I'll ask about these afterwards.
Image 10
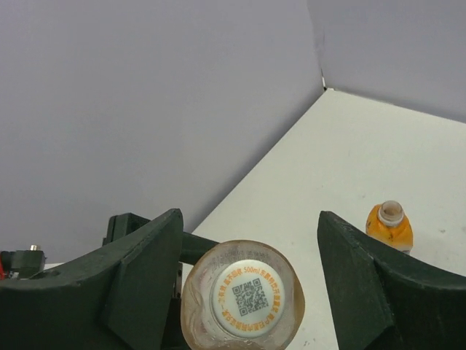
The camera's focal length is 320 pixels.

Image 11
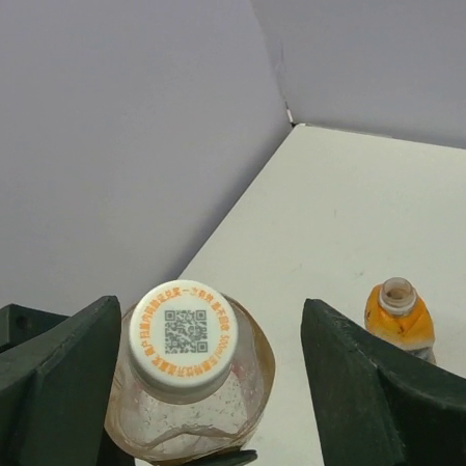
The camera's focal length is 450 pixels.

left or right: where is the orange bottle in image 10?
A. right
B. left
A
